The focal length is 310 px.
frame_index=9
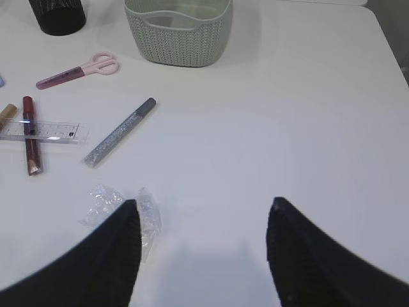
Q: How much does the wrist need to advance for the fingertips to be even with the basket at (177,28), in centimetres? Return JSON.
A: {"answer_cm": 36.1}
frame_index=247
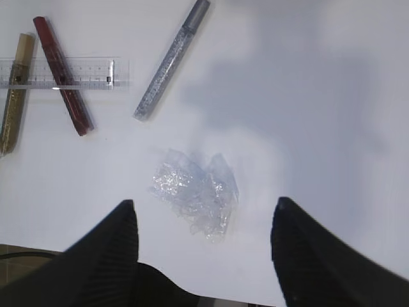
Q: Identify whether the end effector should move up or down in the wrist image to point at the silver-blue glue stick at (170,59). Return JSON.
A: {"answer": "up"}
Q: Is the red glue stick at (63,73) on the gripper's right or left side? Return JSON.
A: {"answer": "left"}
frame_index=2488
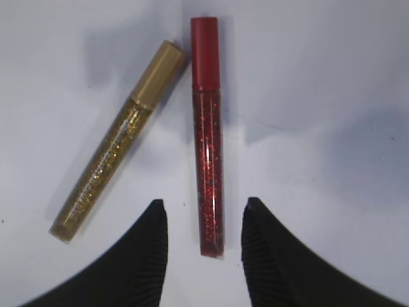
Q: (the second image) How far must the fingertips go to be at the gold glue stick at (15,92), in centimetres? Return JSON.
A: {"answer_cm": 29.3}
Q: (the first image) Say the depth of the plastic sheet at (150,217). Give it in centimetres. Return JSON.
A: {"answer_cm": 34.6}
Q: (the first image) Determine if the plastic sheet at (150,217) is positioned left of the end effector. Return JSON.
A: {"answer": true}
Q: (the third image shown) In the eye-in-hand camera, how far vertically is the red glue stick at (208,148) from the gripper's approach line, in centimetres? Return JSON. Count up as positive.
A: {"up_cm": 0.4}
